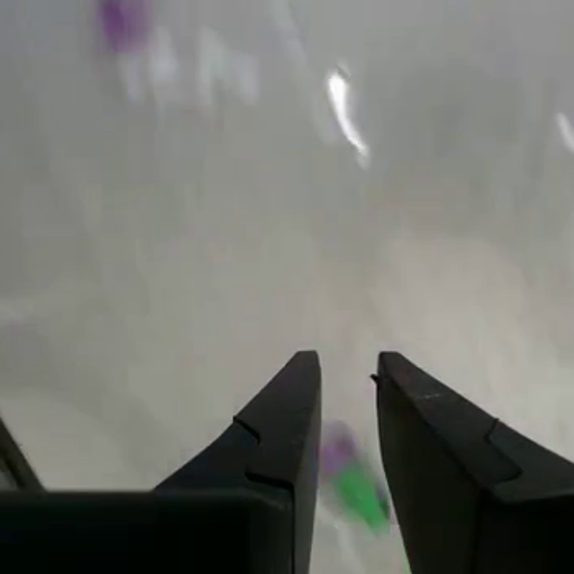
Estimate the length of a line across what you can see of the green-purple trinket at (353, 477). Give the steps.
Real size ≈ 2.0 cm
Edge pixels: (332, 490), (368, 469)
Size in pixels = √((368 - 332)² + (490 - 469)²) = 42 px
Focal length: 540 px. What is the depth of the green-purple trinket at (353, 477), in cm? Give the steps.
Distance from the camera = focal length × real size / size in pixels = 540 × 2.0 / 42 = 25.7 cm
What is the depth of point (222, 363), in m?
0.236
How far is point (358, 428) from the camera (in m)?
0.231
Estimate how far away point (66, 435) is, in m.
0.270
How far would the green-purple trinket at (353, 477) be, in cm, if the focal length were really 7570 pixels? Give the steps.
Distance from the camera = focal length × real size / size in pixels = 7570 × 2.0 / 42 = 360.5 cm
